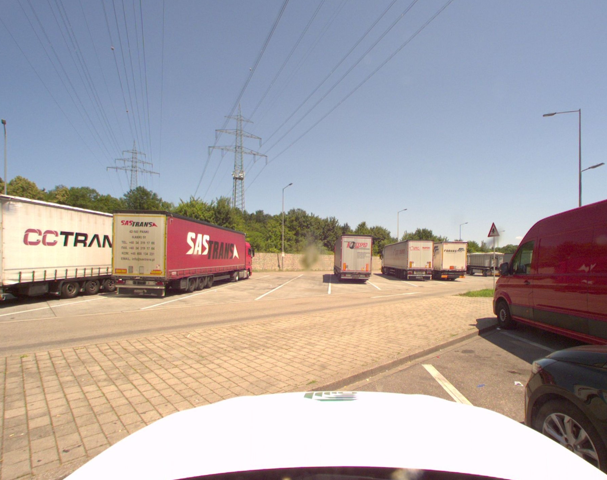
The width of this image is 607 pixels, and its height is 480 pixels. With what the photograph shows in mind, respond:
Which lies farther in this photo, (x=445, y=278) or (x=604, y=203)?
(x=445, y=278)

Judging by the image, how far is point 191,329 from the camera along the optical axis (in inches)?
313

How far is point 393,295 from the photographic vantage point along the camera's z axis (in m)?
16.9

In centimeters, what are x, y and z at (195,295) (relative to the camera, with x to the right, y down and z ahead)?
(-542, 285, 1695)

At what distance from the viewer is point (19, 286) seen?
13.4 meters

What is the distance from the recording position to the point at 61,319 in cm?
1040

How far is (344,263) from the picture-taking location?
26.5m

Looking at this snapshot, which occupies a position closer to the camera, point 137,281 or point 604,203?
point 604,203

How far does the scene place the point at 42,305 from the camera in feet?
44.1

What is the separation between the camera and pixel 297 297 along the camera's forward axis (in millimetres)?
16831

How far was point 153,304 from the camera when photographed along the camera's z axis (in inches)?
544

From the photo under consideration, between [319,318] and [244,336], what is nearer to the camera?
[244,336]

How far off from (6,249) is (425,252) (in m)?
29.2

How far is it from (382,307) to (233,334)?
579cm

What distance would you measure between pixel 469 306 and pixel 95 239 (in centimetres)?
1717

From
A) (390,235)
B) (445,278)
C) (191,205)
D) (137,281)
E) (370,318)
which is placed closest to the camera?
(370,318)

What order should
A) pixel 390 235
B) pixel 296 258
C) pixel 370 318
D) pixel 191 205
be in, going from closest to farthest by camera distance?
pixel 370 318
pixel 191 205
pixel 296 258
pixel 390 235

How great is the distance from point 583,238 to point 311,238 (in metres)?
52.2

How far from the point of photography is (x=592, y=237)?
15.9 ft

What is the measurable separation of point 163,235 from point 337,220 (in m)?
50.0

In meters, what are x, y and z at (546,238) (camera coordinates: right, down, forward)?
(4.77, -0.04, 6.12)

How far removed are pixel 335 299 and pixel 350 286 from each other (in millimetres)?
8963

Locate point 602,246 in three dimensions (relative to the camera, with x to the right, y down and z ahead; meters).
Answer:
(4.48, 0.09, 4.60)
